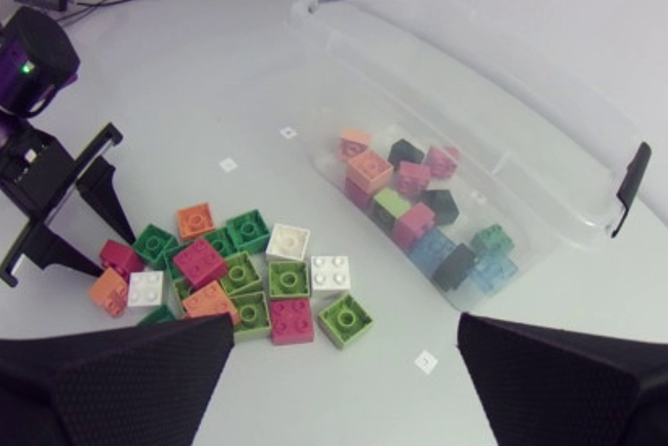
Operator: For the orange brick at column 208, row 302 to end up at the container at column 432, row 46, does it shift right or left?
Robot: right
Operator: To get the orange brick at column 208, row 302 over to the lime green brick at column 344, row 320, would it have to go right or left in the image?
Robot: right
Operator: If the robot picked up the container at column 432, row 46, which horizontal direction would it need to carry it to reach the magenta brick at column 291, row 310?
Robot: left
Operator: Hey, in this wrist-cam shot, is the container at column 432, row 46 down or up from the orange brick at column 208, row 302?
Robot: up
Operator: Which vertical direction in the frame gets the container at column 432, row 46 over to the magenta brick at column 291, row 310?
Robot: down
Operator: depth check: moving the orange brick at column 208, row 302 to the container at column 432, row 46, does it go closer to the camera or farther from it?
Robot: farther
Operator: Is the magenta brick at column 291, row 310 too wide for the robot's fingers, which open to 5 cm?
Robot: no
